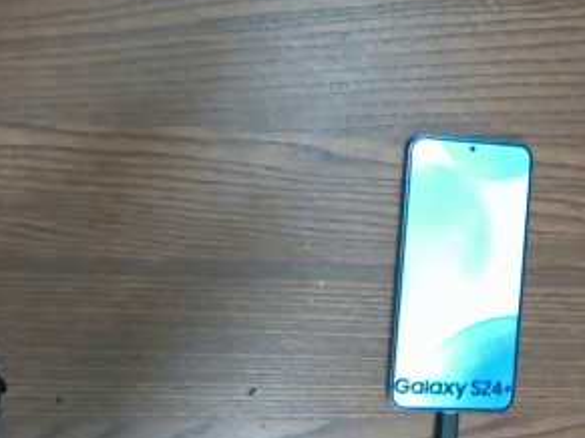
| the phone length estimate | 16cm. |
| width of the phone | 8cm. |
